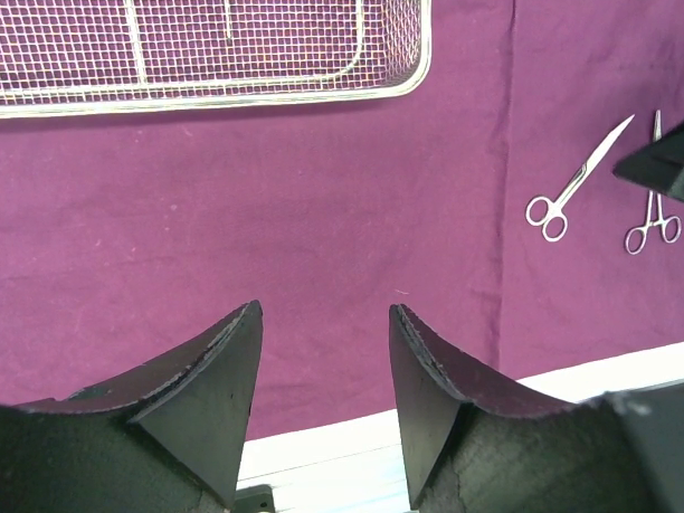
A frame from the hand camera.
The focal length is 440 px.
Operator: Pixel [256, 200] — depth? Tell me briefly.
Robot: Roughly 33.6 cm.
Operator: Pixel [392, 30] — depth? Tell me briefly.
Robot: Roughly 31.0 cm.
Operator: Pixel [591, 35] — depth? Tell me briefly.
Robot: Roughly 37.4 cm.
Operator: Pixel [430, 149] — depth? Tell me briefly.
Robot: Roughly 36.2 cm.
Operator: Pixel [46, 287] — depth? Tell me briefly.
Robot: Roughly 31.2 cm.
